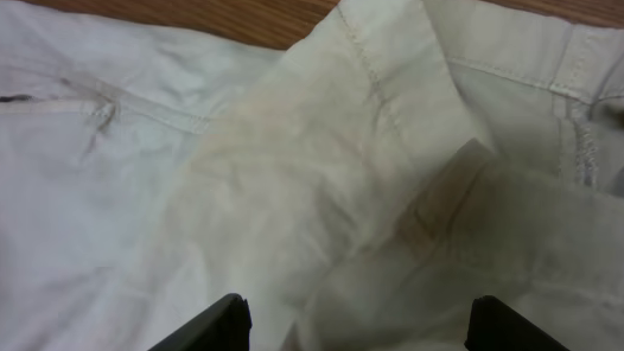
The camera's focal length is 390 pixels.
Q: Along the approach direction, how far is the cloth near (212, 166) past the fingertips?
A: ~0.088 metres.
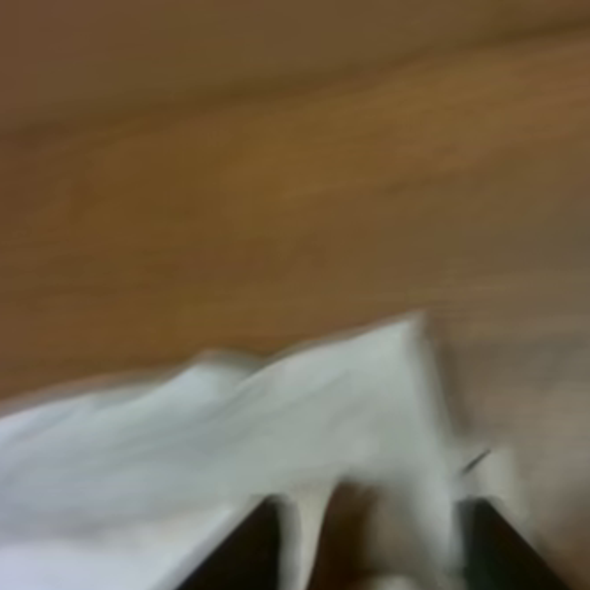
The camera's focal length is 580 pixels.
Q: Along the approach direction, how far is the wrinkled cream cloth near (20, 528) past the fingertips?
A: ~0.137 metres.
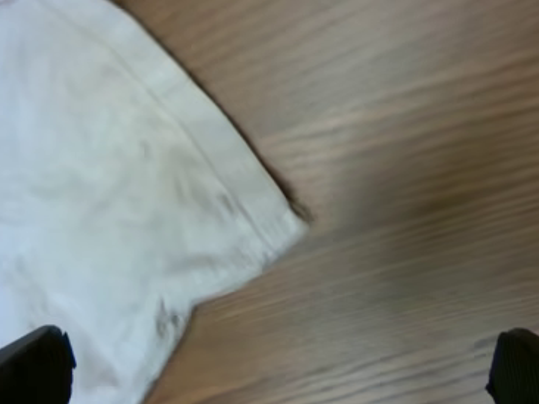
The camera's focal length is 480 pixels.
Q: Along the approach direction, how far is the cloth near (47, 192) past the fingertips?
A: ~0.244 metres.
